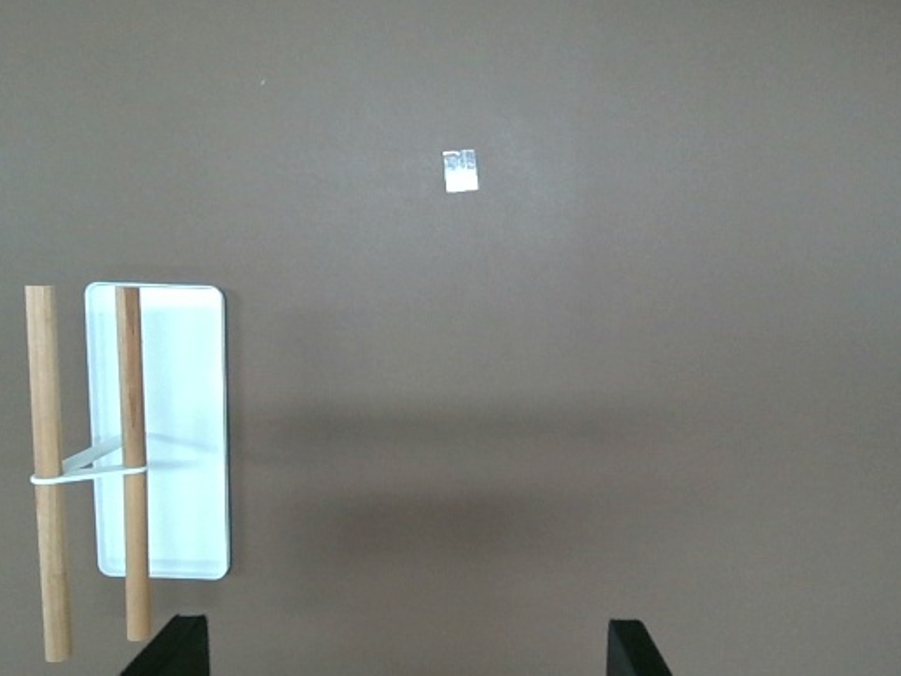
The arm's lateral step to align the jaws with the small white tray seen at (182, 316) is 20 centimeters to the left.
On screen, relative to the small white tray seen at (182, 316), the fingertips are lower.
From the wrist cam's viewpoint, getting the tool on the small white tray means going up.
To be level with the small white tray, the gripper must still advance 37 centimeters.
